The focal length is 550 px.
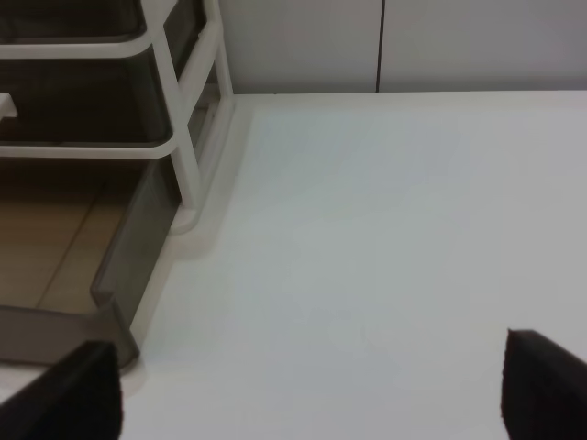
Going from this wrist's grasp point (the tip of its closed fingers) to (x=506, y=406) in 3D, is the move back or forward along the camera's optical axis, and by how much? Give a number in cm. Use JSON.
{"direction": "back", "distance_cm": 3.4}

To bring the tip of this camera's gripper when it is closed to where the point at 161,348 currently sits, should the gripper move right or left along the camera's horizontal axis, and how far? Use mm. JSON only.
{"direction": "left", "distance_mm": 30}

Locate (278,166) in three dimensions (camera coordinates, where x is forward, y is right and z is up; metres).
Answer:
(0.506, -0.012, 0.053)

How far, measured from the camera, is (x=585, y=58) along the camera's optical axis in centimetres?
54.9

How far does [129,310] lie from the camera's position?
38.5 cm

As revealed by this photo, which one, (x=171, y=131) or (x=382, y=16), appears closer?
(x=171, y=131)

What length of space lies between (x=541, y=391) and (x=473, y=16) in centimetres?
50.7

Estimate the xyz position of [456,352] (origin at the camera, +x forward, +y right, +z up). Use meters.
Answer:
(0.104, 0.031, -0.024)

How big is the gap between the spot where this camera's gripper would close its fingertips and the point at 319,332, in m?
0.265

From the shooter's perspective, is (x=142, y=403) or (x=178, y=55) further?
(x=178, y=55)

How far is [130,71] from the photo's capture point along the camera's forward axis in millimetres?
357

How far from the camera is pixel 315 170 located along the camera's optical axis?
0.498 m

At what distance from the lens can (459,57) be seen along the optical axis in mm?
558

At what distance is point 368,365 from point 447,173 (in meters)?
0.201

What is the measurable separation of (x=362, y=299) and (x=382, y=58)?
0.920 ft

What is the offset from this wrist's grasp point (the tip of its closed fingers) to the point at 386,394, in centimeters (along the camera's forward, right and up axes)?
(22.7, 5.5, -7.6)

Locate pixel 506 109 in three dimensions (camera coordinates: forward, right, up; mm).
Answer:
(539, 208, 111)

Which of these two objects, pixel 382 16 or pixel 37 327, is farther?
pixel 382 16

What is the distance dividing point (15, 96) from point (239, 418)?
260 millimetres

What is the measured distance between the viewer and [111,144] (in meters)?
0.393

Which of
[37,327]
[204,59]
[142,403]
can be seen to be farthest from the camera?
[204,59]

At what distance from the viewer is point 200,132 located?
0.511 metres

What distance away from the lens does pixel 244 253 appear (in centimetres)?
43.6

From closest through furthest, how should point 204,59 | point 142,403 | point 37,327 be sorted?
1. point 142,403
2. point 37,327
3. point 204,59

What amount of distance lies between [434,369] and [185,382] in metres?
0.159

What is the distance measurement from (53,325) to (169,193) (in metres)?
0.139

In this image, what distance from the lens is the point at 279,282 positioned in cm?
41.4
